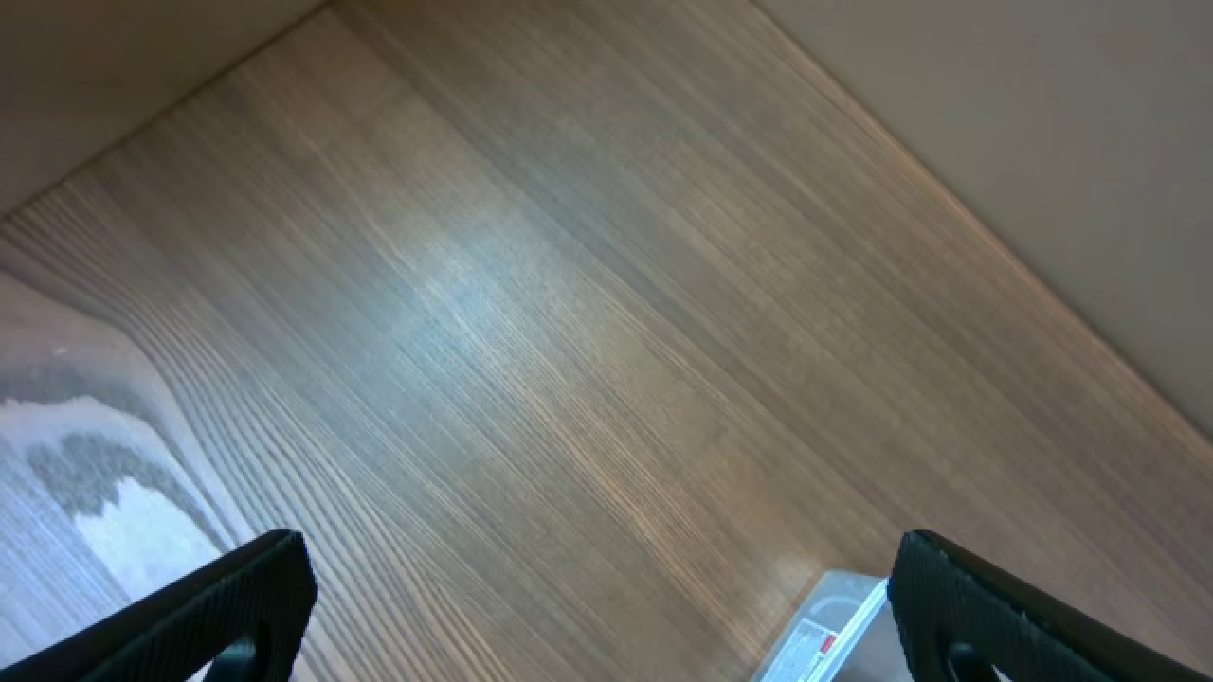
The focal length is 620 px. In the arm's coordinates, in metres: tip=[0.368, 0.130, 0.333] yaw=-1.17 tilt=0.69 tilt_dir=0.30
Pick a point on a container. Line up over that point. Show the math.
Container: pixel (840, 643)
Going straight down, the gripper lands at: (564, 501)
Error right in the picture ≈ 0.153 m
Error up in the picture ≈ -0.074 m
Picture right, in the arm's axes = (cos(yaw), sin(yaw)) = (cos(-1.17), sin(-1.17)) = (0.390, -0.921)
Picture up, in the arm's axes = (-sin(yaw), cos(yaw)) = (0.921, 0.390)
Move = error right × picture right + error up × picture up = 0.153 × (0.390, -0.921) + (-0.074) × (0.921, 0.390) = (-0.008, -0.170) m
Target = tip + move = (0.368, 0.130) + (-0.008, -0.170) = (0.360, -0.040) m
Distance to move = √((-0.008)² + (-0.170)²) = 0.170 m
Already lined up (within 0.02 m)? 0.170 ≥ 0.02, so no
